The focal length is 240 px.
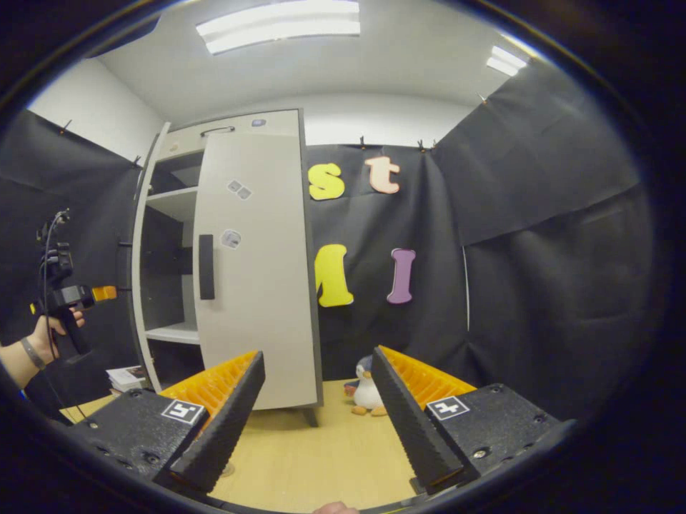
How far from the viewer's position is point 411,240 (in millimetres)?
1102

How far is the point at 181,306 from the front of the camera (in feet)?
2.26

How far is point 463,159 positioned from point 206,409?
128.8cm

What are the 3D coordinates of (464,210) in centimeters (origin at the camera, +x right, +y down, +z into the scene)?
(62.1, -26.1, 102.1)

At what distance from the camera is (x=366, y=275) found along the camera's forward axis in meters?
1.06

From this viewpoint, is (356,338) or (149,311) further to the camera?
(356,338)

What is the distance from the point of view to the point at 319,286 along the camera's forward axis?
1.00 meters

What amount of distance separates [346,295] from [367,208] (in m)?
0.48

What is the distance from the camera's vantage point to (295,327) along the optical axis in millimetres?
493

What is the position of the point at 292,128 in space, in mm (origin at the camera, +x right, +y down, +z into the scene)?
(-132, -429, 559)

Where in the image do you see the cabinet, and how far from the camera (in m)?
[224,264], 0.452 m

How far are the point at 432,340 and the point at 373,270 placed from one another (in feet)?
1.76

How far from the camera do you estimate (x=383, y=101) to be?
4.907 feet

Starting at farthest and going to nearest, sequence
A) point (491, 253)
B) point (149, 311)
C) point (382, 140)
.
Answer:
1. point (382, 140)
2. point (491, 253)
3. point (149, 311)

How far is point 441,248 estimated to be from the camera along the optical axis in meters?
1.08

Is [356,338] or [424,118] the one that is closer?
[356,338]

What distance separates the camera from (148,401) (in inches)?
1.92

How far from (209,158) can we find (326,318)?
0.86 meters

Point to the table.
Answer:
[323,457]

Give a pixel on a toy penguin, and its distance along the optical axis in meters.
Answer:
[364,389], 0.659 meters
